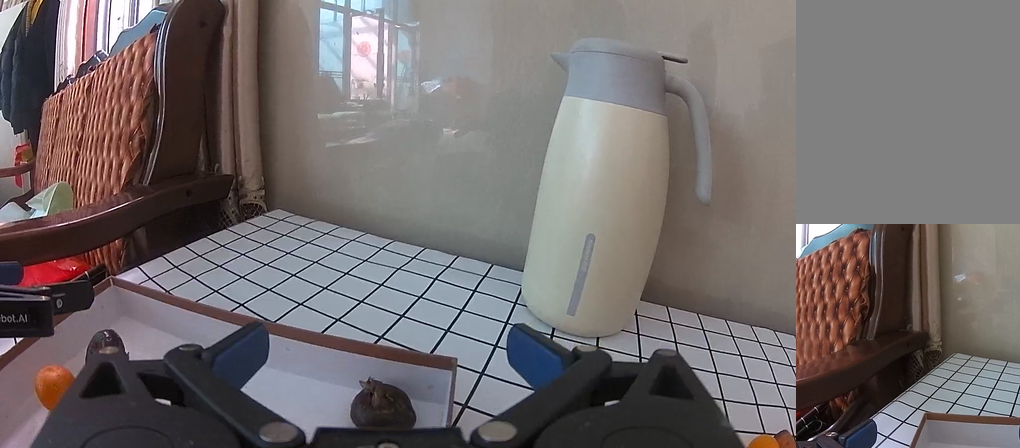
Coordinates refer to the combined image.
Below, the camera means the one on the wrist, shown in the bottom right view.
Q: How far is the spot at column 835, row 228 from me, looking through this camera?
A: 65.6cm
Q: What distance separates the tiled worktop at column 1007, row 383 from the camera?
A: 38.8cm
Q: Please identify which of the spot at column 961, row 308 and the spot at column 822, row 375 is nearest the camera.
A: the spot at column 822, row 375
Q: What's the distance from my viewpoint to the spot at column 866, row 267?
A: 50.1cm
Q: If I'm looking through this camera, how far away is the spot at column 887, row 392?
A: 49.1cm
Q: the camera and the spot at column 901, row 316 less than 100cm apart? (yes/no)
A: yes
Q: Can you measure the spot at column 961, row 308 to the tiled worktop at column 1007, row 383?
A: 26.3cm
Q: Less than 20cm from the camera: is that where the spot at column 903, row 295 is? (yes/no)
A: no
